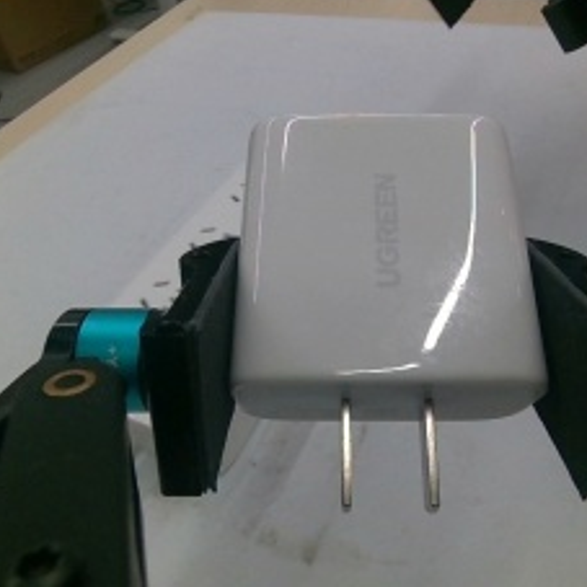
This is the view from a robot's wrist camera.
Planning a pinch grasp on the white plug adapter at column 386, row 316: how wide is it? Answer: around 4.9 centimeters
